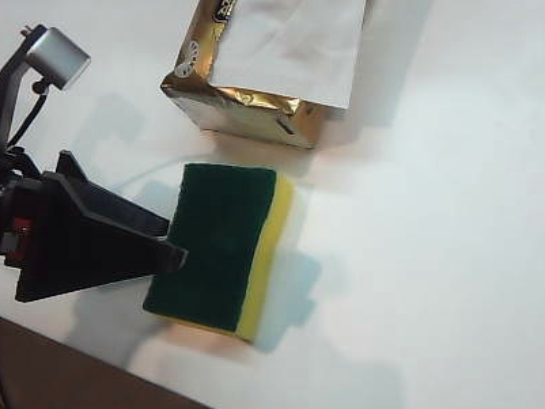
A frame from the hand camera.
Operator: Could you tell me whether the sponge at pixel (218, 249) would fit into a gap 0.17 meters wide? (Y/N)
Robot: Y
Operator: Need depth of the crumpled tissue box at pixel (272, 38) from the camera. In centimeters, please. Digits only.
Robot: 37.1
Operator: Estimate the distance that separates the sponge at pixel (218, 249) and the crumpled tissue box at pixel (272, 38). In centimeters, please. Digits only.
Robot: 13.1
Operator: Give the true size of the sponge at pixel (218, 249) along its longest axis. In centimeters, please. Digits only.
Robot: 10.2
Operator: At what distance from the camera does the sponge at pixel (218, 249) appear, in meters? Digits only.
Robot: 0.381
